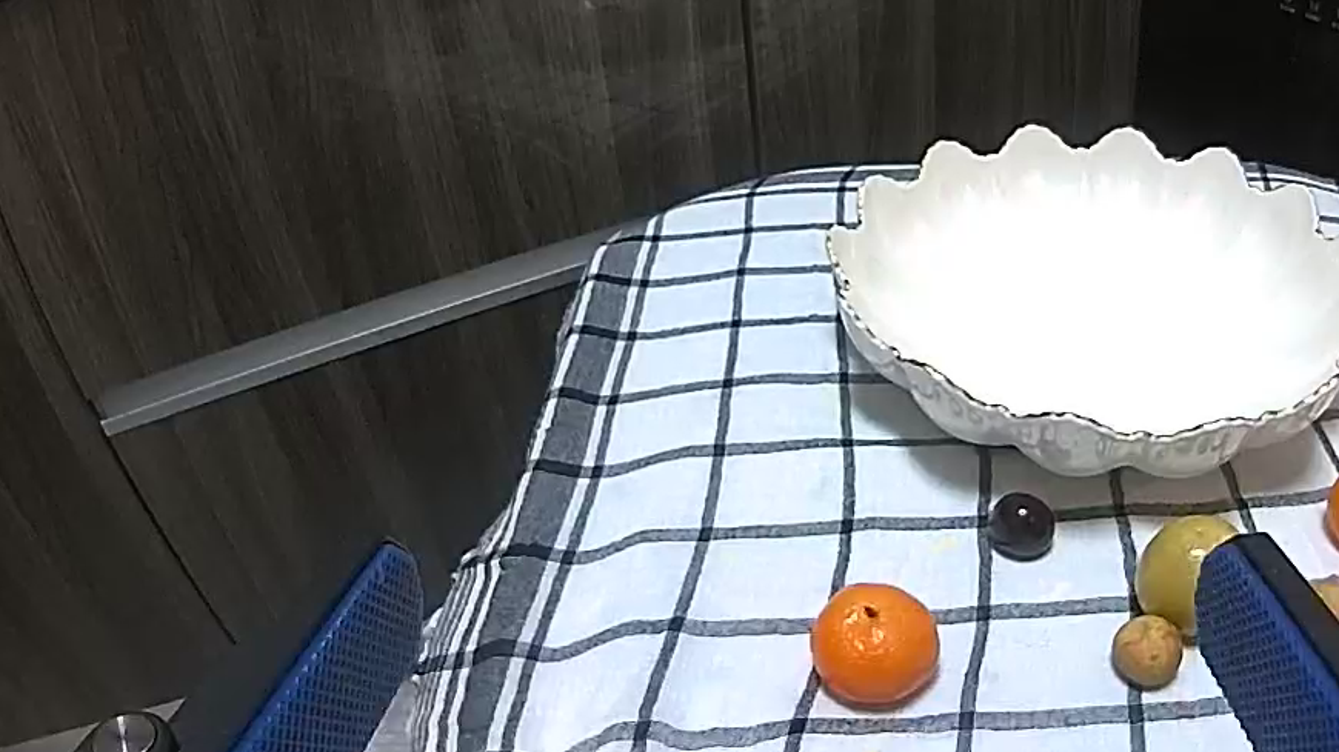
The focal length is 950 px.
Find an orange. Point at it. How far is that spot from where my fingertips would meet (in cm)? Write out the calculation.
Where the fingertips would meet: at (805, 520), depth ≈ 13.1 cm
Orange: at (874, 637), depth ≈ 31.3 cm
Forward = object depth − fingertip depth = 31.3 − 13.1 = 18.2 cm
Right of the fingertips ≈ 2.4 cm
Down from the fingertips ≈ 9.2 cm
Distance = √(forward² + right² + down²) = √(18.2² + 2.4² + 9.2²) = 20.5 cm
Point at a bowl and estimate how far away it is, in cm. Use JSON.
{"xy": [1113, 303], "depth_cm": 52.7}
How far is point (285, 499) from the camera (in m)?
0.69
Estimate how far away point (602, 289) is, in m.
0.56
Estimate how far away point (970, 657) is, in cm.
33.7
